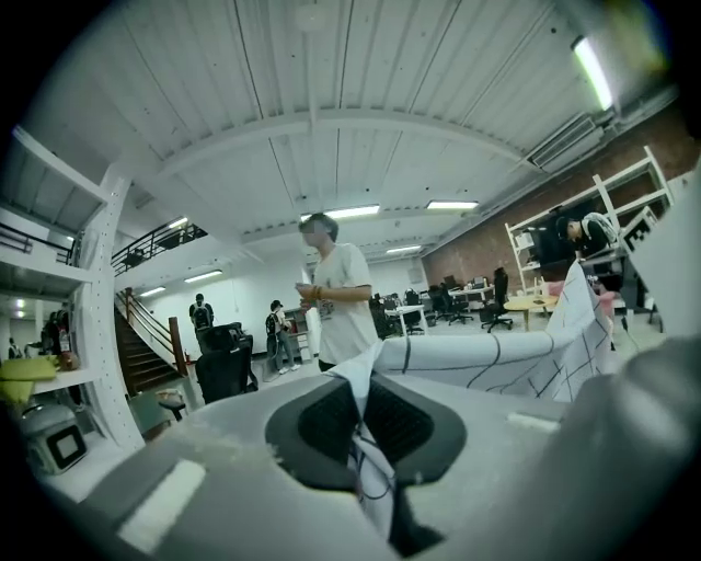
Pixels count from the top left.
What's the depth of the spot at x=244, y=213 in this frame? -> About 221 centimeters
How far is the spot at x=492, y=315 from me, looking through this camera? -> About 277 centimeters
How far does the spot at x=244, y=213 sit from the spot at x=265, y=185? -> About 71 centimeters
Tell me how far into the scene the spot at x=422, y=311 sits, measured from the camera. -> About 341 centimeters
What's the camera's distance to the spot at x=508, y=252? -> About 308 centimeters
the spot at x=260, y=324 further than 200 centimeters from cam -> Yes
Say the depth of the spot at x=265, y=185. -> About 183 centimeters
